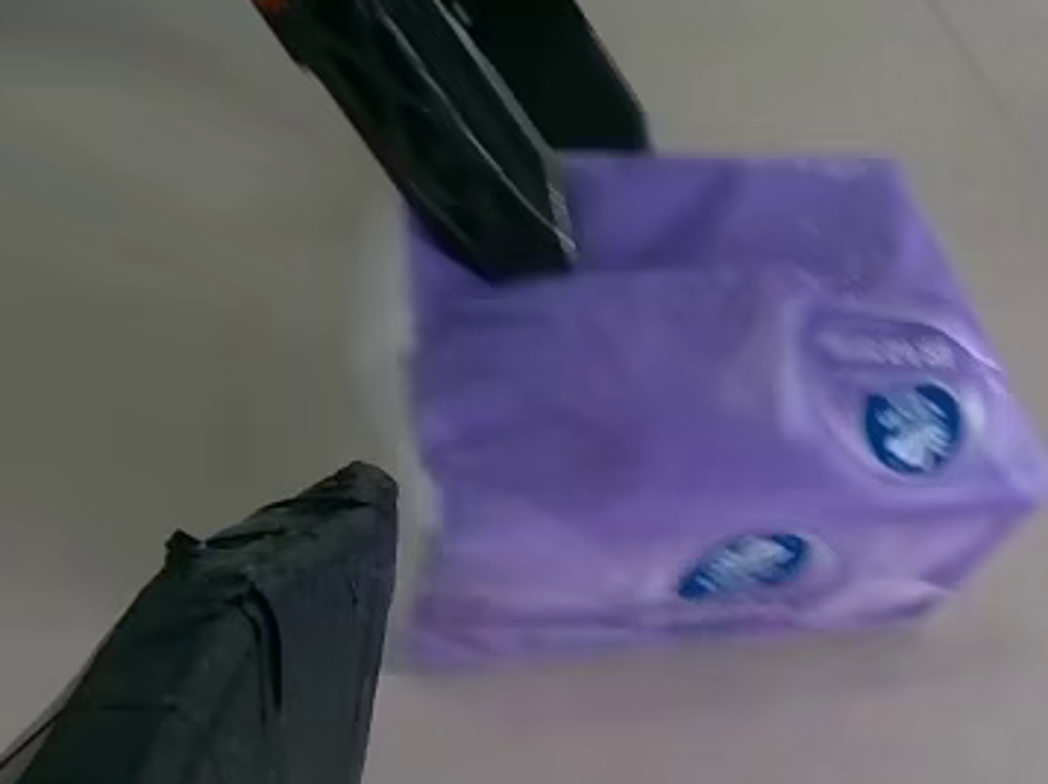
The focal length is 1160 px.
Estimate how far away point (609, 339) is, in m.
0.209
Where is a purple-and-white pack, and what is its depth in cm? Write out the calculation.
Position in the image: (747, 424)
Opposite edges: (419, 420), (1001, 371)
Apparent size = √((1001 - 419)² + (420 - 371)²) = 584 px
Real size ≈ 11.1 cm
Distance = focal length × real size / apparent size = 1160 × 11.1 / 584 = 22.0 cm
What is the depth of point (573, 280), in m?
0.215
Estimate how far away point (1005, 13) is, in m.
0.454
